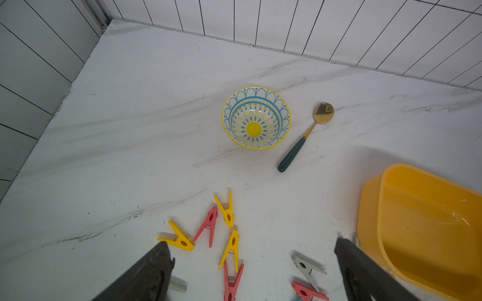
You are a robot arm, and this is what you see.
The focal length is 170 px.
Scanning the photo bottom row first and moving up, which gets encountered later, the dark green handle or the red clothespin at (209, 222)? Answer: the dark green handle
Is the gripper's horizontal pixel coordinate smaller or larger than the dark green handle's, when x is measured from the left edge of the camera image? Answer: smaller
In a pixel editor, which arrow, left or right, would you hold to drag a marker placed on the red clothespin at (209, 222) over to the dark green handle? Answer: right
Does a tool sliding straight from the grey clothespin at (305, 267) to the red clothespin at (209, 222) move toward the image's left edge? Answer: yes
